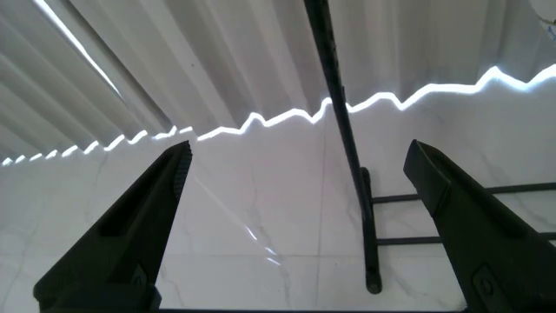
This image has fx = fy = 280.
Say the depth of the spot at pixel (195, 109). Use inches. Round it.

50

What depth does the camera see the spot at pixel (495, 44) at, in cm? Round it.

92

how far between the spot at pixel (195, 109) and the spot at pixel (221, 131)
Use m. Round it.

0.15

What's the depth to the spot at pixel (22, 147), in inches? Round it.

68

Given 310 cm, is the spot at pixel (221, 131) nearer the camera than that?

yes

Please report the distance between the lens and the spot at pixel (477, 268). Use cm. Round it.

14

